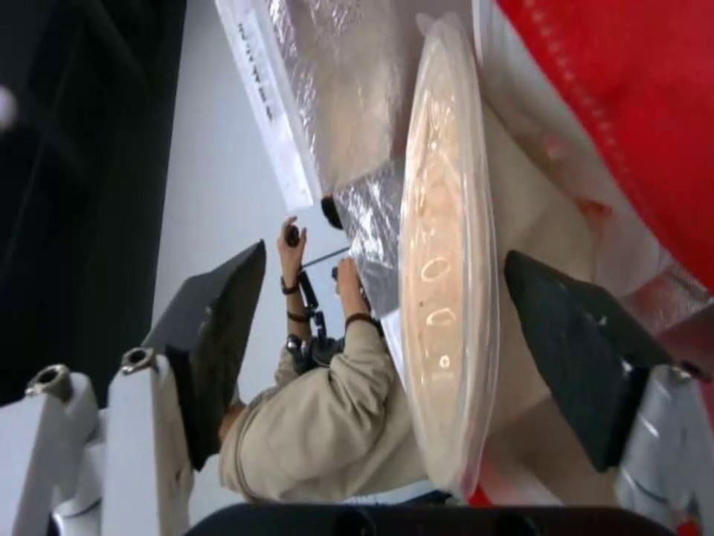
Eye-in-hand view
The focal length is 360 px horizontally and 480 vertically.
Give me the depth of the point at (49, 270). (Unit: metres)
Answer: 2.63 metres
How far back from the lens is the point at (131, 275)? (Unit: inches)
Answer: 123 inches
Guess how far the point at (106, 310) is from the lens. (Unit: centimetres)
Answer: 290 centimetres
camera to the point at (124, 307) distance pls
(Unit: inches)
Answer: 119 inches
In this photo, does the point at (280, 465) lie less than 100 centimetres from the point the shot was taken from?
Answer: Yes
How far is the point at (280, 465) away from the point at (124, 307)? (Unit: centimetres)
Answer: 279 centimetres
